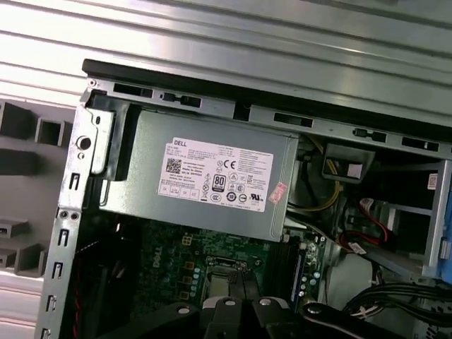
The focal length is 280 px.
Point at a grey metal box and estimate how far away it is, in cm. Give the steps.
Pixel: (134, 197)
Edge pixels: (131, 160), (283, 187)
Apparent size = sqrt((283 - 131)**2 + (187 - 160)**2) = 154 px
True size ~ 11.1 cm
Depth = focal length * true size / apparent size = 280 * 11.1 / 154 = 20.2 cm
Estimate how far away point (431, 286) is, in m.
0.260
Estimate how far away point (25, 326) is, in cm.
34.5
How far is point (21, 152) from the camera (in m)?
0.326
